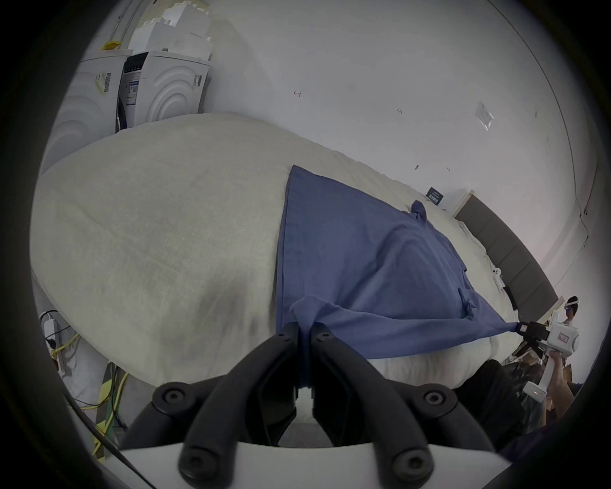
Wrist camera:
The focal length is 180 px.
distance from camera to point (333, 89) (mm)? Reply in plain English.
Point (333, 89) appears at a camera distance of 844 millimetres.
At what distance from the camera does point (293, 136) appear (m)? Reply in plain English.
The estimated depth of point (293, 136) from the camera is 0.862 metres.
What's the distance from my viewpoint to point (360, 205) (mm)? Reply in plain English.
Relative to the camera, point (360, 205) sits at a depth of 423 millimetres.
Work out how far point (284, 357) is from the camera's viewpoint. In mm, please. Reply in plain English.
The estimated depth of point (284, 357) from the camera is 72 millimetres.
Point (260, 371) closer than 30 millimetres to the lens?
No.
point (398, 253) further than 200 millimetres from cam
Yes.
